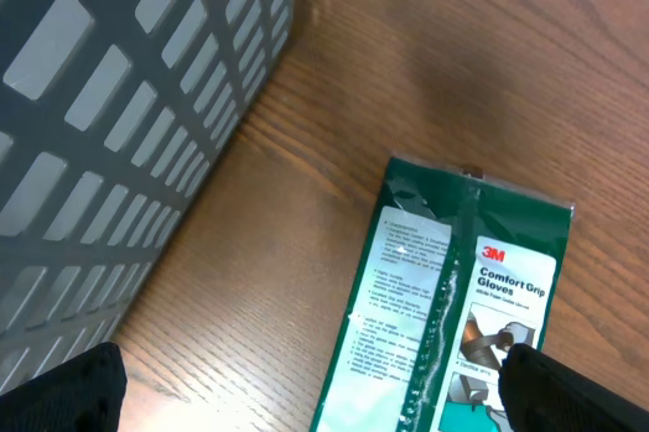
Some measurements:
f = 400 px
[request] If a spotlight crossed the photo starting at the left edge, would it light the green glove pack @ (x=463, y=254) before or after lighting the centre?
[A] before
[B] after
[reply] [B] after
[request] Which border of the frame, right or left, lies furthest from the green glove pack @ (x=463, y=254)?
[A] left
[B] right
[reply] [A] left
